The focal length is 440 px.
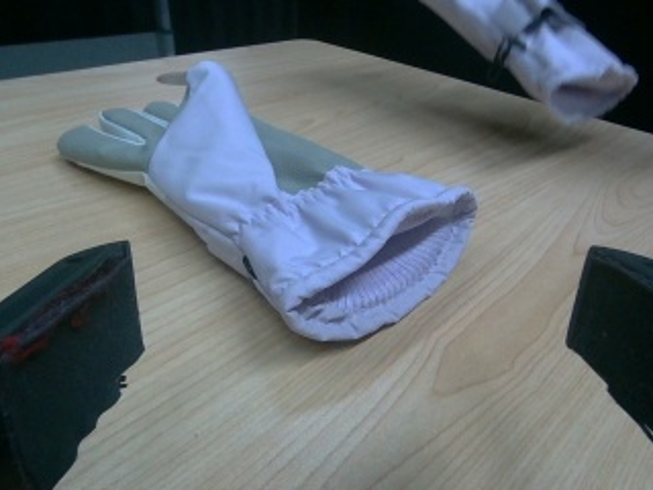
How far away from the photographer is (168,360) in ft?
0.52

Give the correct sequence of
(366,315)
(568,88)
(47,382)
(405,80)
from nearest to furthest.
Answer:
(47,382) < (366,315) < (568,88) < (405,80)

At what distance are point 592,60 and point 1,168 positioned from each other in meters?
0.39

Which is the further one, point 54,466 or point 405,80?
point 405,80

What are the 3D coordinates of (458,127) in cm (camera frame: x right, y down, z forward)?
(11.1, -10.0, 37.9)

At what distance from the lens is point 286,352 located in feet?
0.55

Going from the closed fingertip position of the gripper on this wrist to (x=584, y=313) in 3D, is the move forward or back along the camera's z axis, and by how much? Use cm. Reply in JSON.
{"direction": "back", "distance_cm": 2.5}

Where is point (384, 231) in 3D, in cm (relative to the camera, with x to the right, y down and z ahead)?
(2.2, -0.5, 16.8)

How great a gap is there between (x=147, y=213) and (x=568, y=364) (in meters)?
0.21

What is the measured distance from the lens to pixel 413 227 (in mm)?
192

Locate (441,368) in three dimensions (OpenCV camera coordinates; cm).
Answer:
(4.3, 4.6, 16.6)

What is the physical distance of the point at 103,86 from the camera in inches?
16.12

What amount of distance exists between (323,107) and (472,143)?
135 millimetres

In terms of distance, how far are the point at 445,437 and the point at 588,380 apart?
6.5 centimetres

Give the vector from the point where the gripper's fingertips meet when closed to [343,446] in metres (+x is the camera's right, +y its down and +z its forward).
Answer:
(-0.001, 0.055, 0.024)

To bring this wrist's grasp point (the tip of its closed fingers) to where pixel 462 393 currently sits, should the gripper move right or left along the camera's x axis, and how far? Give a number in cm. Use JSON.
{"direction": "right", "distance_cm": 4.2}

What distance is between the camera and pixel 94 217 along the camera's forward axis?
232 mm

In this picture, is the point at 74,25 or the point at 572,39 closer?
the point at 572,39

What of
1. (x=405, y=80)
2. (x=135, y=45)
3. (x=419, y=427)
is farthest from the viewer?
(x=135, y=45)

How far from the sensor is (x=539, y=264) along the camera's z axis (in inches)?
8.87

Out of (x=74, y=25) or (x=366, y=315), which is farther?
(x=74, y=25)

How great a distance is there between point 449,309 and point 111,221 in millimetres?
175

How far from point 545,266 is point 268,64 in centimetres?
39.9

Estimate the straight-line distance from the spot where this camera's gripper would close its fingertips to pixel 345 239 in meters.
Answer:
0.06

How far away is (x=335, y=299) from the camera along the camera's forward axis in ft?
0.55

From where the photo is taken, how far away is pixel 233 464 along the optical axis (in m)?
0.13

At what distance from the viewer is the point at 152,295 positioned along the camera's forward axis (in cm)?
18.7
